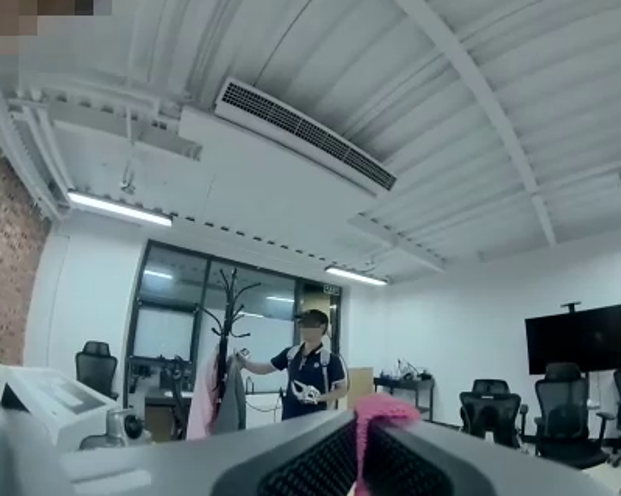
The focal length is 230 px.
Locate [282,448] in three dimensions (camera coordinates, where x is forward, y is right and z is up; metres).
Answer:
(0.064, -0.013, -0.066)

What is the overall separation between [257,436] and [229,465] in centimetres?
2.0

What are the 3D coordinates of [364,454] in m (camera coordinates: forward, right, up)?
(0.083, 0.020, -0.095)

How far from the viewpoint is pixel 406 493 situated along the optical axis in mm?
54

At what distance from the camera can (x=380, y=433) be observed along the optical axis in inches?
3.14

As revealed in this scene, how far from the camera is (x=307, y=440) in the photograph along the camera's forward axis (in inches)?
2.76

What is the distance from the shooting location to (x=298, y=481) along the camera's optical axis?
0.187 ft

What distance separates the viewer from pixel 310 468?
0.063 meters

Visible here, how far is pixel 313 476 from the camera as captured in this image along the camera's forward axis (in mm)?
62

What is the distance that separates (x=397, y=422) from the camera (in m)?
0.082

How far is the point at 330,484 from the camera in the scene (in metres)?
0.067

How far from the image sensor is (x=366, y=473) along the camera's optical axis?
0.264ft

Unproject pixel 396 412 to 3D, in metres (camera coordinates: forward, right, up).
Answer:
(0.088, 0.037, -0.077)
